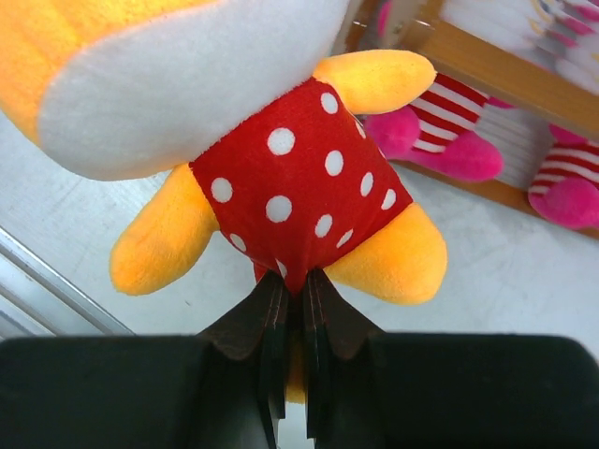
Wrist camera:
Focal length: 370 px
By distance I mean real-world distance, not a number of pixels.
Length of the straight line joining point (316, 304) and point (572, 400)? 71 millimeters
point (316, 304) further from lens than point (572, 400)
(yes/no) Yes
Estimate depth: point (509, 349). 32 millimeters
Less than 780 millimeters between the lens and point (508, 116)? (yes/no) Yes
How far into the scene is point (541, 386), counting from the camera? 30 millimeters
Compare the depth of point (15, 245) and point (474, 248). Which is farther? Point (474, 248)
Kindly provide the distance between point (15, 245) and point (509, 349). 380 millimeters
